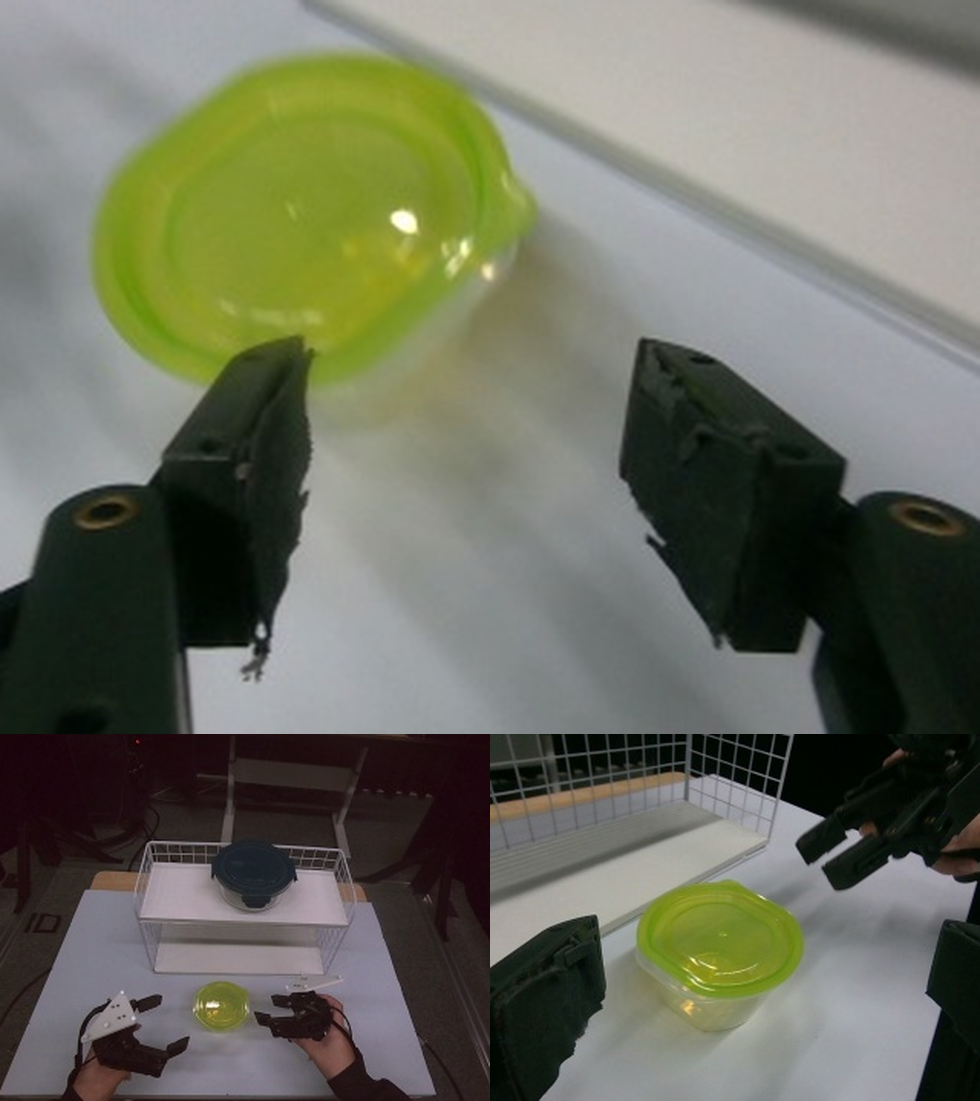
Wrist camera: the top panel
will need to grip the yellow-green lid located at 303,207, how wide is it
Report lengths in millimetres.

101 millimetres or so.

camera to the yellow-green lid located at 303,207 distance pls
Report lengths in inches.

Roughly 6.7 inches from the viewpoint.

